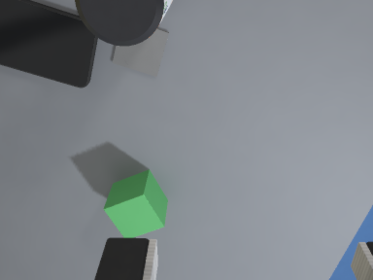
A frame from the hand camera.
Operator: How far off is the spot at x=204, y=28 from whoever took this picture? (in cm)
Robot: 34.6 cm
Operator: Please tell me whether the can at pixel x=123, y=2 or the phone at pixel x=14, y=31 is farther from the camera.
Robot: The phone
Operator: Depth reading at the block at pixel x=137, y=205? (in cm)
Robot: 38.8 cm
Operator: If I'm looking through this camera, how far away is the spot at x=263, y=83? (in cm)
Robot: 36.9 cm
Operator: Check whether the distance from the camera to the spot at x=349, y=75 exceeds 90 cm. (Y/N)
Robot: N
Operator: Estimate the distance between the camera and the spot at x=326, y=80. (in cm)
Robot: 36.5 cm
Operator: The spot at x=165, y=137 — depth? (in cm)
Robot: 40.4 cm
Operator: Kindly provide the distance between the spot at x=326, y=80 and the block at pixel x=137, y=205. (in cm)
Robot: 24.0 cm
